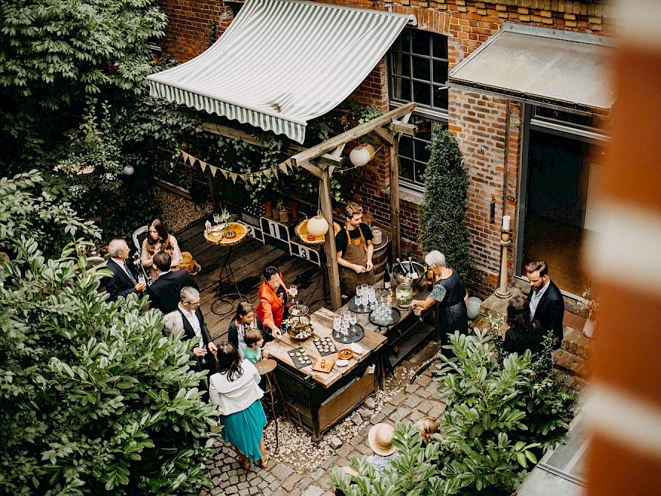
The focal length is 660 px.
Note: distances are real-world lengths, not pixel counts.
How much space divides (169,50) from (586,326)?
8.49 metres

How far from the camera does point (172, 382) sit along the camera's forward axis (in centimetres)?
528

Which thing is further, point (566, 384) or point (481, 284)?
point (481, 284)

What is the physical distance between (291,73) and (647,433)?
8413mm

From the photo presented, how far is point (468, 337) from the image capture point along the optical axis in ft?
17.0

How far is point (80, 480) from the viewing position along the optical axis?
14.7 ft

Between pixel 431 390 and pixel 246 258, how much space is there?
4.13 metres

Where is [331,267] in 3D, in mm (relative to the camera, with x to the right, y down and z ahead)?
(18, 246, 8422)

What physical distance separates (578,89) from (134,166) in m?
7.30

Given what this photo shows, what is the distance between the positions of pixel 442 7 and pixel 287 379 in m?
4.61

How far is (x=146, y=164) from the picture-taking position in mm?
11195

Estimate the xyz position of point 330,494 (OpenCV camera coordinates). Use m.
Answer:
(0.00, 2.48, 6.66)

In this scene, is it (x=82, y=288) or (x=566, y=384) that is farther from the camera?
(x=566, y=384)

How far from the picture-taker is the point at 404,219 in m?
9.47

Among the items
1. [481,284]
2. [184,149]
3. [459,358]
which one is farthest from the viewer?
[184,149]

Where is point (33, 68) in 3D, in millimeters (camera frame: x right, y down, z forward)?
(-3916, -2365, 8722)

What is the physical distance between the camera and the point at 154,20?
1042cm

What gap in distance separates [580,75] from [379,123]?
8.17ft

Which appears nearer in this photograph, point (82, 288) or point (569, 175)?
point (82, 288)

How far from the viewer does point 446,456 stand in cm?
480

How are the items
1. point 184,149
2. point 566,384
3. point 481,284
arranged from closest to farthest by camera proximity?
1. point 566,384
2. point 481,284
3. point 184,149

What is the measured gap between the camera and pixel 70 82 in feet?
30.6

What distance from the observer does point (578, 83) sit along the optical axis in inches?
252
